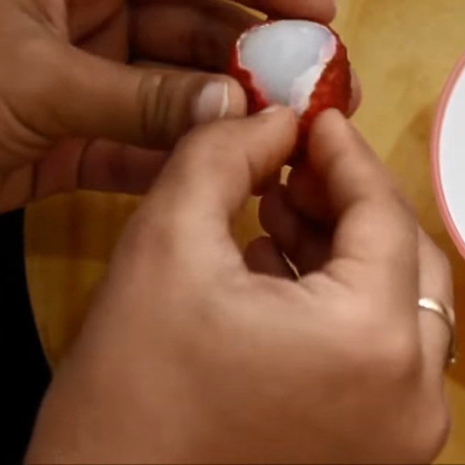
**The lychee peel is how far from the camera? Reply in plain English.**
Somewhere near 37.7 cm.

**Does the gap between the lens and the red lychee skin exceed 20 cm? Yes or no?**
Yes.

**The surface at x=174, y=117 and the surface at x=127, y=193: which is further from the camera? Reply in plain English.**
The surface at x=127, y=193 is further.

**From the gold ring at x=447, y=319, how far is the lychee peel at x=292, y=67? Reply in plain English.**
Best guess: 7.5 cm.

